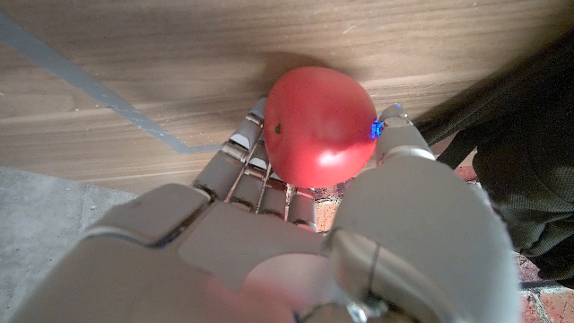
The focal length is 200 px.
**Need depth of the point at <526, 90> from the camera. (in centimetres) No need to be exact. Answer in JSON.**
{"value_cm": 15}

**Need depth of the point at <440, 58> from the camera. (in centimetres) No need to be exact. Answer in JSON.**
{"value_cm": 14}

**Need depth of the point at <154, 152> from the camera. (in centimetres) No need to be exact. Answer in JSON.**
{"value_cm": 24}

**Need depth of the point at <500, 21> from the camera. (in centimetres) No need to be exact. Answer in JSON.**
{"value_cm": 11}

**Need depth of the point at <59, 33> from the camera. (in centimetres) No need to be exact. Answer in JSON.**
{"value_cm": 10}

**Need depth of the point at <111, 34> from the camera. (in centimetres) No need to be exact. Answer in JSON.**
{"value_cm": 10}

